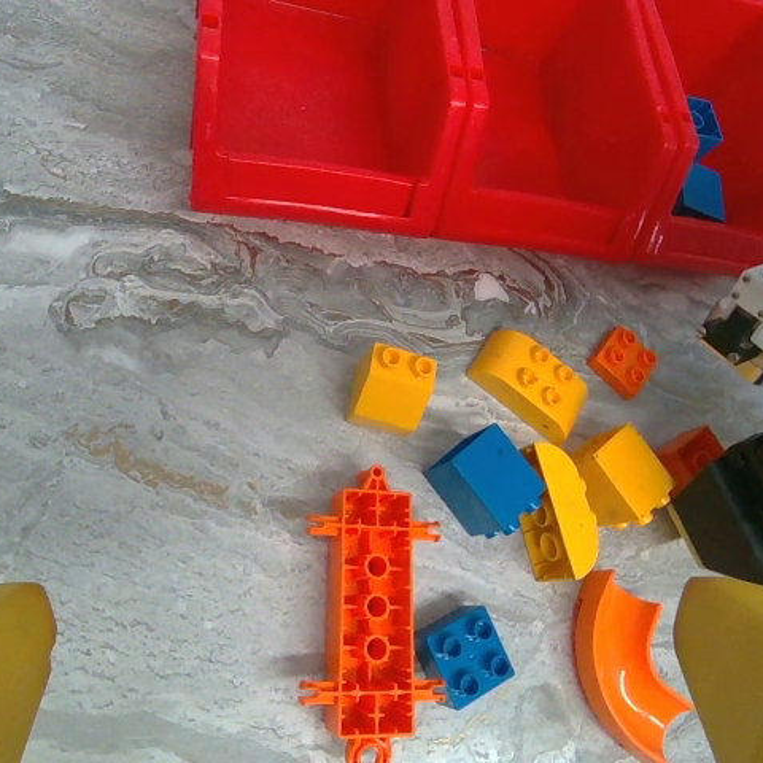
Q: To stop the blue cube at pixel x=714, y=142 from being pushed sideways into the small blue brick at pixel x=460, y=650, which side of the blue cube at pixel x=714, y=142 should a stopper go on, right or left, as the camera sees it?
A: left
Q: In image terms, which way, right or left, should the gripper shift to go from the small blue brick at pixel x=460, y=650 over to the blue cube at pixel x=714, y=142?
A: right
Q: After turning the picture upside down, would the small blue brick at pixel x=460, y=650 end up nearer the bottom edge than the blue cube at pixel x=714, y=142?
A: no
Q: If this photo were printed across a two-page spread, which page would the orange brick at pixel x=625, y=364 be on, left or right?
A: right
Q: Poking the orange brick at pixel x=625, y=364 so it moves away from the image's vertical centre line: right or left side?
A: left
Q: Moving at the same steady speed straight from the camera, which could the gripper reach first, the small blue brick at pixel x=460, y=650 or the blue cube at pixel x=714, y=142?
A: the small blue brick
